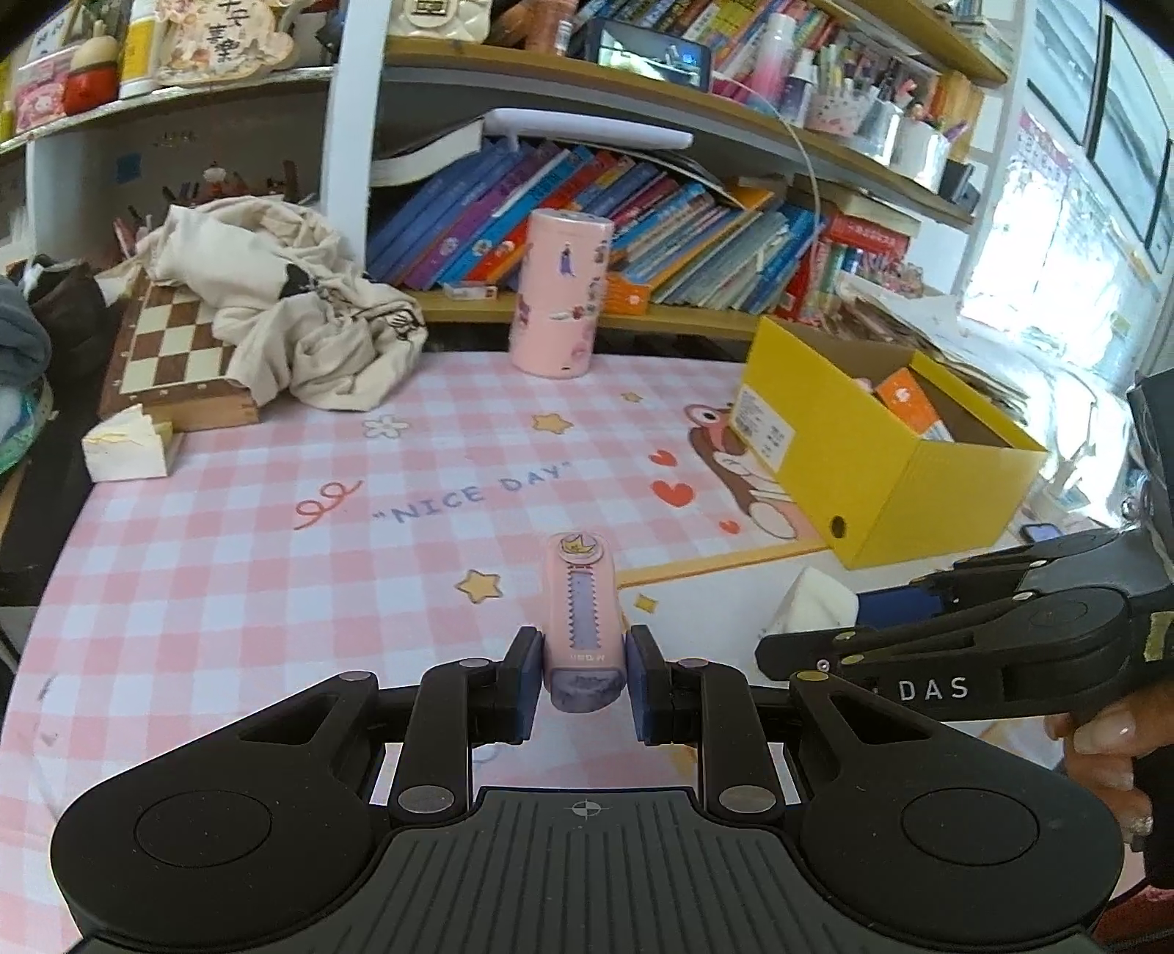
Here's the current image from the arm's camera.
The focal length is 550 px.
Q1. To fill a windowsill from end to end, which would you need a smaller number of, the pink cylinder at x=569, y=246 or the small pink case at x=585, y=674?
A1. the pink cylinder

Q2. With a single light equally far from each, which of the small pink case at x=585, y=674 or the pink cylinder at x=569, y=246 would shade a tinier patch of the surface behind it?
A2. the small pink case

